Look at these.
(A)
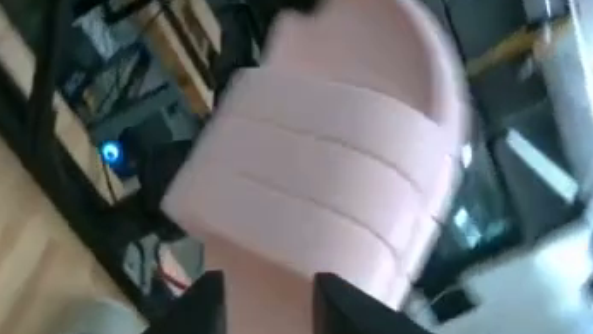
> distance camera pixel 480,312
That's 4.43 m.
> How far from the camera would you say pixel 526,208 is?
About 4.57 m.
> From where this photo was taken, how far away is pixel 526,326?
Looks like 4.44 m.
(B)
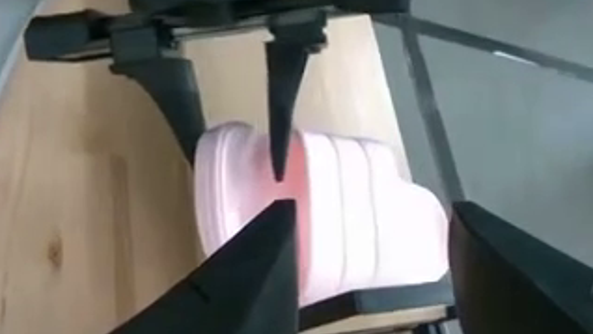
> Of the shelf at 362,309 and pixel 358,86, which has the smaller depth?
Going with the shelf at 362,309.
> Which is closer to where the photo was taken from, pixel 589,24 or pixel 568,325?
Pixel 568,325 is closer.
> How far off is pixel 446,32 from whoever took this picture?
Approximately 2.25 m.
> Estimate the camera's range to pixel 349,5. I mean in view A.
Roughly 0.24 m.
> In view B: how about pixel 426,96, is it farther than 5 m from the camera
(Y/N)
N.
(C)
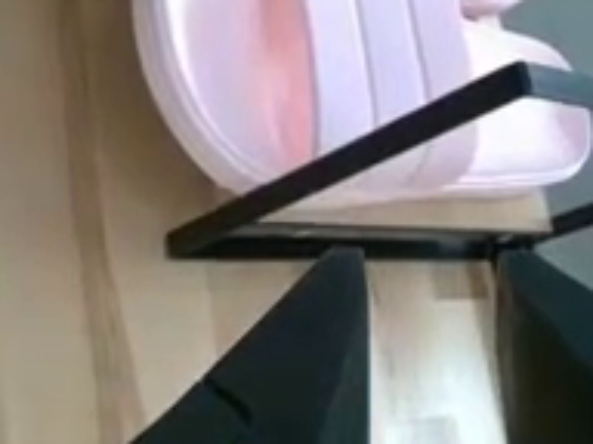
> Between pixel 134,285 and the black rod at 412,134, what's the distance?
It's about 0.13 m.
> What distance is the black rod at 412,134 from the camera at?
The camera is 0.32 m from the black rod at 412,134.
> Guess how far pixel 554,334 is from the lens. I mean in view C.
About 0.09 m from the camera.
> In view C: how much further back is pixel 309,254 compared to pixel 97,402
by 0.08 m
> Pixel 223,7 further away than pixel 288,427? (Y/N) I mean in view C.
Y.
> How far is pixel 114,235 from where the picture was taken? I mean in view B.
Estimated at 0.40 m.
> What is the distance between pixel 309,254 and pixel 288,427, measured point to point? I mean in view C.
roughly 0.38 m
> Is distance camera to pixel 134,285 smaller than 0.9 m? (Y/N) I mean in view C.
Y.
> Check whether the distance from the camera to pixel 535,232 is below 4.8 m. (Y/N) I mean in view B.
Y.
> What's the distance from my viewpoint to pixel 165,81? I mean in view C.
Maybe 0.34 m.
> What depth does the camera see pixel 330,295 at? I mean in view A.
It's 0.10 m away.
